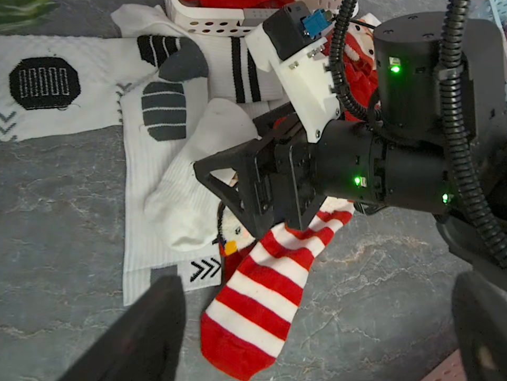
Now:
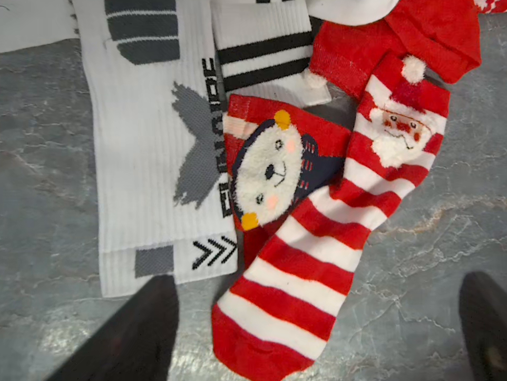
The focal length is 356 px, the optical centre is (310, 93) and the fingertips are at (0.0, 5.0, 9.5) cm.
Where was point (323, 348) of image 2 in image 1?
[281, 349]
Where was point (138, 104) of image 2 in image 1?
[157, 167]
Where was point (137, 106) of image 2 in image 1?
[157, 168]
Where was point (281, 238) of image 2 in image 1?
[252, 258]
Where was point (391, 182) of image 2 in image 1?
[327, 222]
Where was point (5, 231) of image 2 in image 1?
[58, 257]
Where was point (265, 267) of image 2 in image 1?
[241, 278]
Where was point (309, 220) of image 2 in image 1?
[271, 248]
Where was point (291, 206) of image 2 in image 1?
[259, 236]
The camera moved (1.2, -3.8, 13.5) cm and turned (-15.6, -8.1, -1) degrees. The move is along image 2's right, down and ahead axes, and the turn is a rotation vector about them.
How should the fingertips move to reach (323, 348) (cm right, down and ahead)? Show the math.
Same point in image 1: (281, 349)
Lens distortion: small
Corrected for the turn = (281, 349) rotated by (15.6, 8.1, 1) degrees = (329, 223)
Parallax in y = 223 − 348 = -125 px
Pixels from centre = 223 − 93 = 130 px
Depth = (focal length × move down − pixels from centre × move ahead) ÷ parallax = (356 × (-3.8) − 130 × 13.5) ÷ (-125) = (-1352.8 − 1755) ÷ (-125) = -3107.8 ÷ (-125) = 24.9 cm
Right of the camera ≈ 0.9 cm
Down from the camera ≈ 16.7 cm
Offset = (right, down, depth) − fingertips = (0.9, 16.7, 24.9) − (0.0, 5.0, 9.5) = (0.9, 11.7, 15.4) cm
Would closing now pinch that exact spot? no
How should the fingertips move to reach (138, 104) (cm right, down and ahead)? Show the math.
Same point in image 1: (157, 167)
Lens distortion: small
Corrected for the turn = (157, 167) rotated by (15.6, 8.1, 1) degrees = (215, 66)
Parallax in x = 215 − 138 = 77 px
Pixels from centre = 215 − 310 = -95 px
Depth = (focal length × move right − pixels from centre × move ahead) ÷ parallax = (356 × 1.2 − (-95) × 13.5) ÷ 77 = (427.2 − (-1282.5)) ÷ 77 = 1709.7 ÷ 77 = 22.2 cm
Right of the camera = (x − centre x) × depth ÷ focal length = (138 − 310) × 22.2 ÷ 356 = -10.7 cm
Down from the camera = (y − centre y) × depth ÷ focal length = (104 − 93) × 22.2 ÷ 356 = 0.7 cm
Offset = (right, down, depth) − fingertips = (-10.7, 0.7, 22.2) − (0.0, 5.0, 9.5) = (-10.7, -4.3, 12.7) cm
Would closing now pinch that exact spot? no
